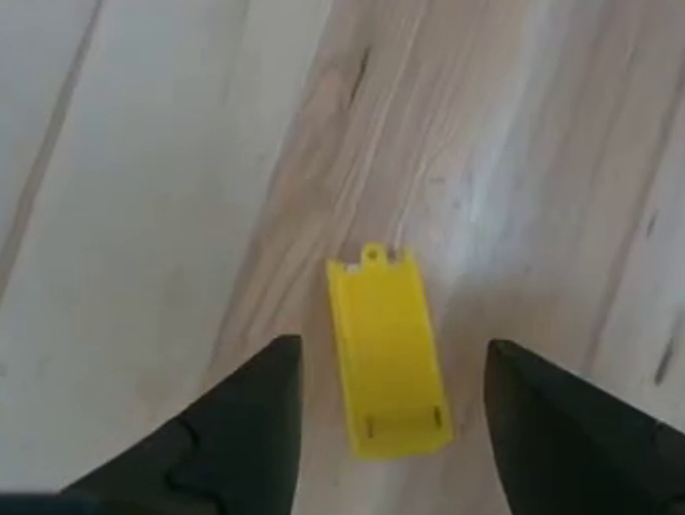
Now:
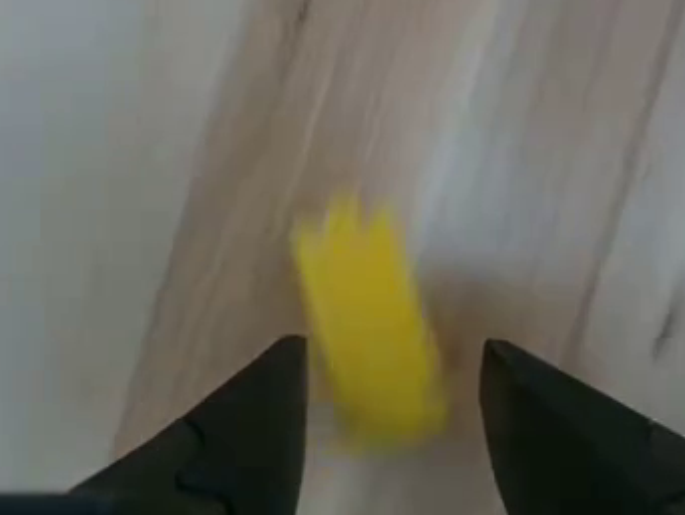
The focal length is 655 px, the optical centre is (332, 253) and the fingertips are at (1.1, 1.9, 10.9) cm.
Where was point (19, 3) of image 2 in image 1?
[118, 58]
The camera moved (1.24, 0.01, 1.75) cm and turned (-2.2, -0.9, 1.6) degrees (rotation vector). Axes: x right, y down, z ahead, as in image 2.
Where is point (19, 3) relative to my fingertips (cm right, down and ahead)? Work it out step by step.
Same point in image 1: (118, 58)
Lens distortion: small
With the camera's turn undone = (118, 58) rotated by (2.2, 0.9, -1.6) degrees = (121, 37)
Shift in x = 121 - 19 = 102 px
Pixels from centre = 121 - 332 = -211 px
Depth = (focal length * move right - pixels from centre * move ahead) / shift = (655 * 1.24 - (-211) * 1.75) / 102 = (812.2 - (-369.25)) / 102 = 1181.45 / 102 = 11.6 cm
Right of the camera = (x - centre x) * depth / focal length = (19 - 332) * 11.6 / 655 = -5.5 cm
Down from the camera = (y - centre y) * depth / focal length = (3 - 253) * 11.6 / 655 = -4.4 cm
From the fingertips = (right, down, depth) - fingertips = (-5.5, -4.4, 11.6) - (1.1, 1.9, 10.9) = (-6.6, -6.3, 0.7) cm
Between the fingers? no
